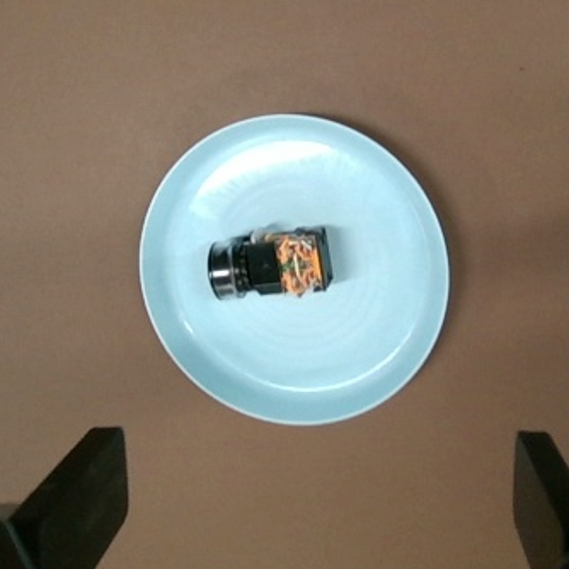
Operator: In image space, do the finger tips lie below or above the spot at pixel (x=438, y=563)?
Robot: above
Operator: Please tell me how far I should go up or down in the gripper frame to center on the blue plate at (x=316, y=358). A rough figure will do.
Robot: 0.05 m down
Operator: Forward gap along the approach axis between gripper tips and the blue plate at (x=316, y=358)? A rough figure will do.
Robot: approximately 0.24 m
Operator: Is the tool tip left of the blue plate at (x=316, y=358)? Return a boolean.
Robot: false
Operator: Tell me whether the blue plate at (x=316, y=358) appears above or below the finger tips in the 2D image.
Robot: above
